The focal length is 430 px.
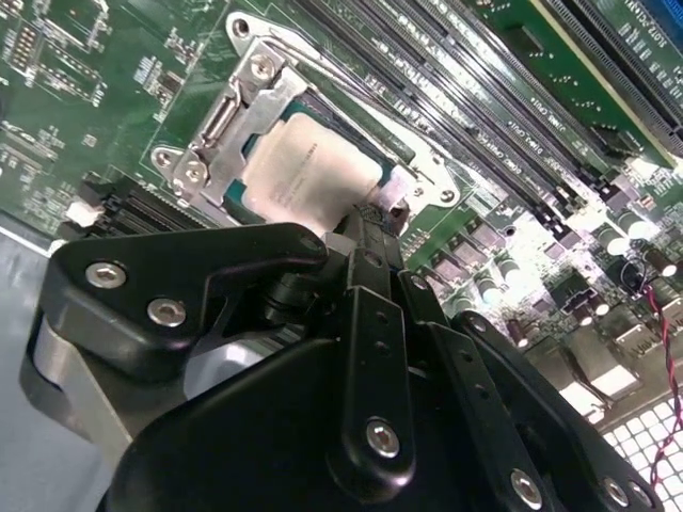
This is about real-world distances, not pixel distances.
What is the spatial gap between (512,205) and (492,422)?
11.1cm

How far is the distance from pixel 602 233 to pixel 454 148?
74 mm

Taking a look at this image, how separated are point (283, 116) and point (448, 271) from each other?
9.0 cm

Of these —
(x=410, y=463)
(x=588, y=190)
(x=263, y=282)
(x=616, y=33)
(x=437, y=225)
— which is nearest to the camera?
(x=410, y=463)

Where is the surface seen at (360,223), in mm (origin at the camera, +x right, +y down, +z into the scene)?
(7, -10, 146)

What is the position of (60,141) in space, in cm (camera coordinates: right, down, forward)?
(-10.5, -4.2, 15.7)

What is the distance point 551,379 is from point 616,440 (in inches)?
1.35

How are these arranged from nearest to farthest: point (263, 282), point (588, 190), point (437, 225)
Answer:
1. point (263, 282)
2. point (588, 190)
3. point (437, 225)

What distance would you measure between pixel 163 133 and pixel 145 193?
0.026 meters

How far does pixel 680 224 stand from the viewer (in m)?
0.170

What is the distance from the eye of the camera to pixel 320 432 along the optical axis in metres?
0.067

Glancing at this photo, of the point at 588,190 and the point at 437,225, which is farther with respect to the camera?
the point at 437,225

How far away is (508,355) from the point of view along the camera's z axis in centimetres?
10.8

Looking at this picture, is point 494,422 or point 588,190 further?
point 588,190

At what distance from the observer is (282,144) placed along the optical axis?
0.149 metres

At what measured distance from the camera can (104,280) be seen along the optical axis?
0.068 m

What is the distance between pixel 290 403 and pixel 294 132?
10.2 cm

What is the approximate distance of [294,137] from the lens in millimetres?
147

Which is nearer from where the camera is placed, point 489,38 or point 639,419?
point 489,38

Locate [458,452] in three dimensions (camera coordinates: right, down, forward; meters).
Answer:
(0.021, 0.035, 0.074)

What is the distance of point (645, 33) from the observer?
0.442ft

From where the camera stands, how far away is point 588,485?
0.078m

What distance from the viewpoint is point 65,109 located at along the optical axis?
0.151 meters
